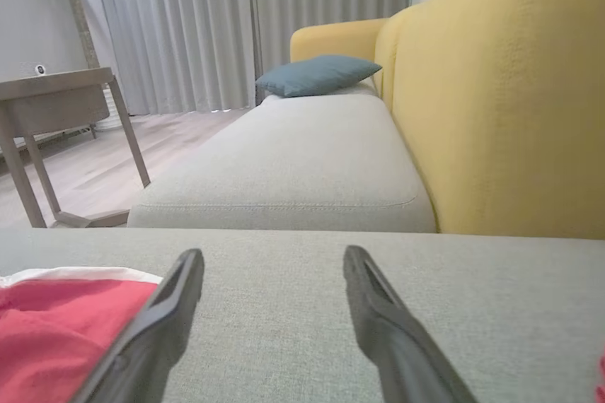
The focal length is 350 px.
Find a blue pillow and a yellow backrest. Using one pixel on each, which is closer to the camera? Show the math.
Blue pillow: pixel (314, 76), depth ≈ 154.8 cm
Yellow backrest: pixel (553, 92), depth ≈ 37.1 cm
Depths: 37.1 < 154.8
Closer: yellow backrest
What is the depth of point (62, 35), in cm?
297.2
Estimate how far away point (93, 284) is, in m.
0.27
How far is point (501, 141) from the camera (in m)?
0.42
